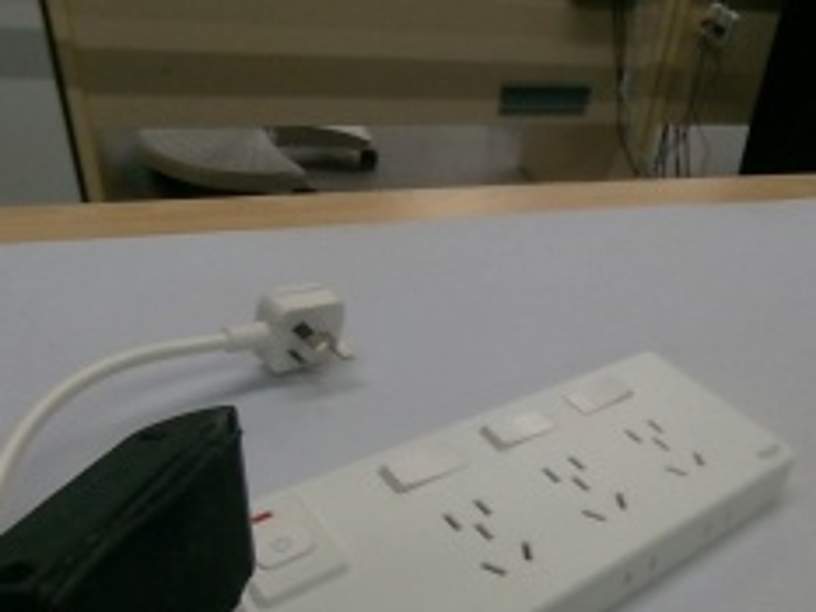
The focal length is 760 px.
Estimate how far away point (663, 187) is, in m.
0.664
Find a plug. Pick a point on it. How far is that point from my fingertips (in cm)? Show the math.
Where the fingertips would meet: pixel (576, 438), depth ≈ 11.4 cm
Plug: pixel (302, 309), depth ≈ 32.8 cm
Forward = object depth - fingertip depth = 32.8 - 11.4 = 21.4 cm
Right of the fingertips ≈ -10.0 cm
Down from the fingertips ≈ -4.2 cm
Distance = √(forward² + right² + down²) = √(21.4² + (-10.0)² + (-4.2)²) = 24.0 cm
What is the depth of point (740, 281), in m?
0.488
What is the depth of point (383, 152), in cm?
229.7
